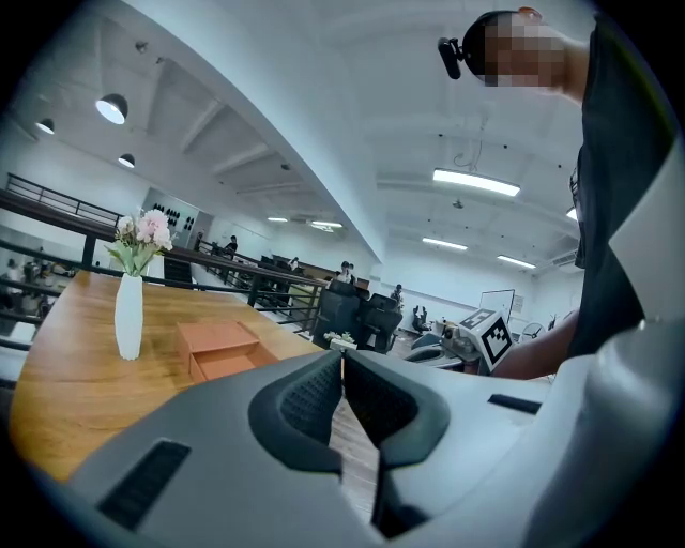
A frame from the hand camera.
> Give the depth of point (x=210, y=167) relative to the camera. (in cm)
roughly 392 cm
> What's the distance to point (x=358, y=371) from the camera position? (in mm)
roughly 90 mm
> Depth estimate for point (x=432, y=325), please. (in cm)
roughly 486 cm
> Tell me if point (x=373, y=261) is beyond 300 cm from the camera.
yes
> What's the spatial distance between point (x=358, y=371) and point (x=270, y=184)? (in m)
roughly 5.85 m
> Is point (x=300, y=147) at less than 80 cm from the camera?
no
